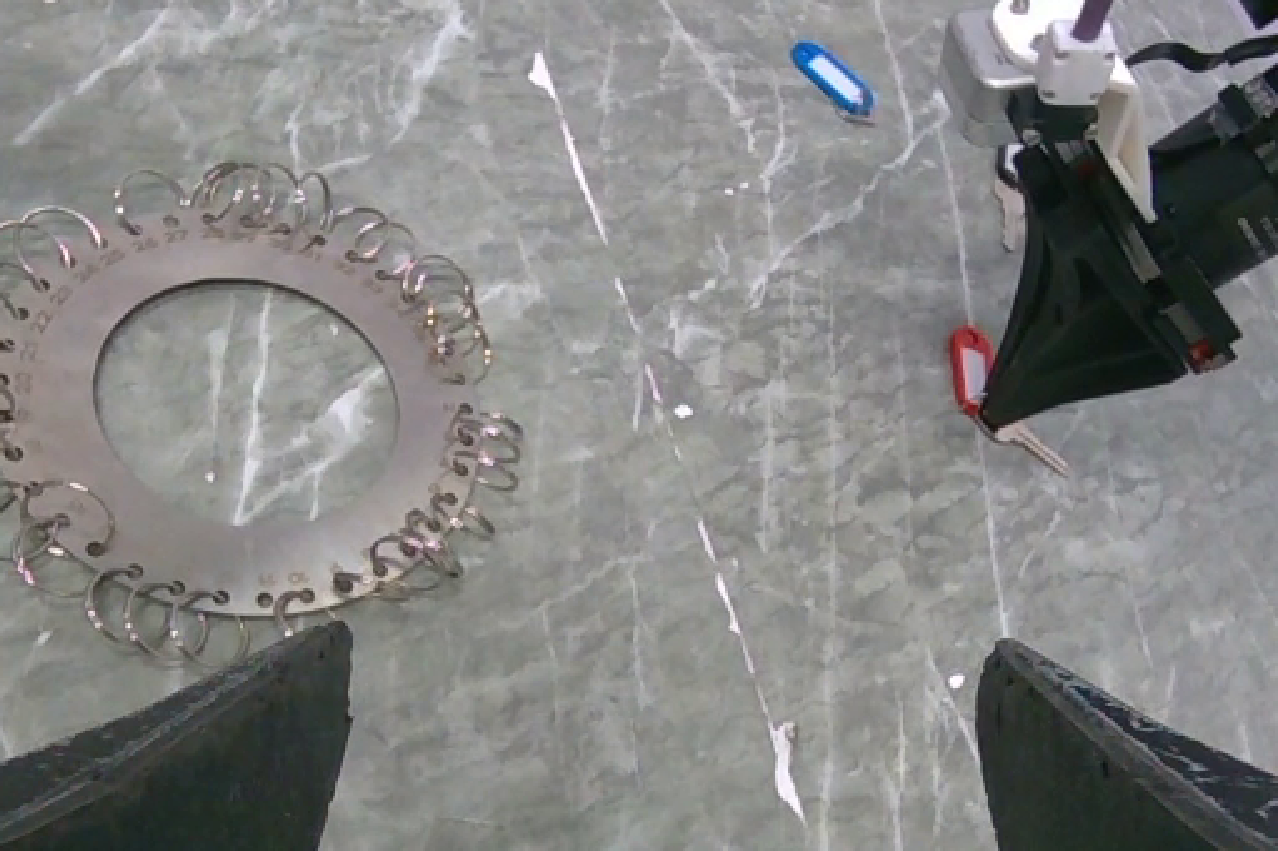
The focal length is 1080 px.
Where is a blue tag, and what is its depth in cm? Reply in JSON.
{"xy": [831, 78], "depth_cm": 53.1}
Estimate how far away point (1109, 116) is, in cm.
33.5
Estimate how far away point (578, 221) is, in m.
0.421
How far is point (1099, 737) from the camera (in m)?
0.105
